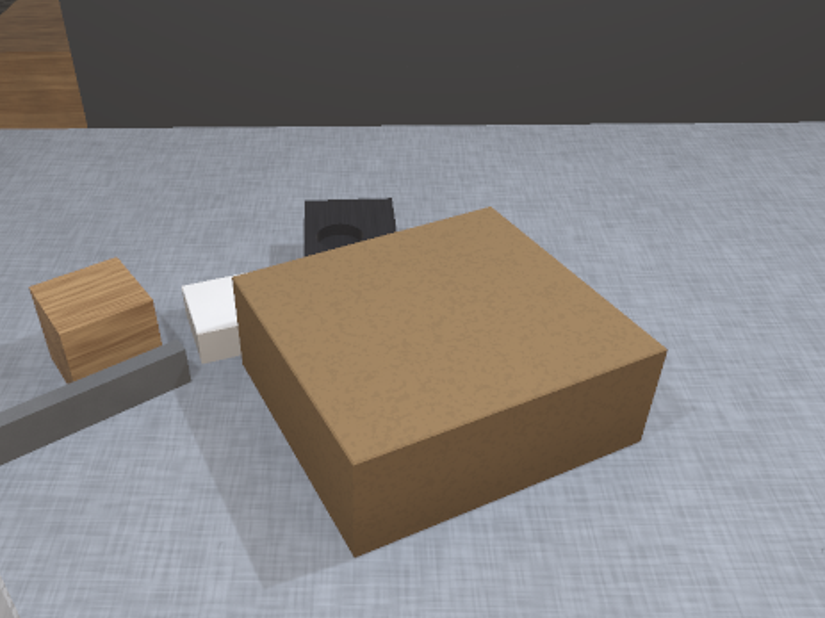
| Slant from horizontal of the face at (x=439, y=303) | 0° |
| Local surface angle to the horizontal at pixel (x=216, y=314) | 0° |
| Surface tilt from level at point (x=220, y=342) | 90° |
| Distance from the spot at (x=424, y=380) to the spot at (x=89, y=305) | 0.178 m |
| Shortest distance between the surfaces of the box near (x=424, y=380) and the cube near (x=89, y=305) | 0.041 m |
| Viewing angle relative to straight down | 53° |
